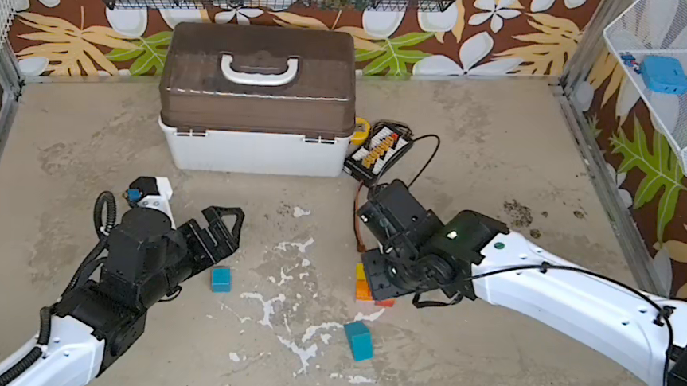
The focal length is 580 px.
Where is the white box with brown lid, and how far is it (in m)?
(233, 98), 0.908 m
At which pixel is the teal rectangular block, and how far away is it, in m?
(360, 339), 0.883 m
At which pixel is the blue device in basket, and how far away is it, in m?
(662, 74), 0.874 m
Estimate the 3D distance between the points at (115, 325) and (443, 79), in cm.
90.4
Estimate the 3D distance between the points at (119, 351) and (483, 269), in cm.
38.0
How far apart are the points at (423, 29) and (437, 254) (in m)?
0.682
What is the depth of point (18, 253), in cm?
98.0
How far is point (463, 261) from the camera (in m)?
0.574
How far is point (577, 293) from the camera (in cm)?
50.8
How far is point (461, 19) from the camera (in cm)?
116.1
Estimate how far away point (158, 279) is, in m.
0.691
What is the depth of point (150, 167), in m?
1.100
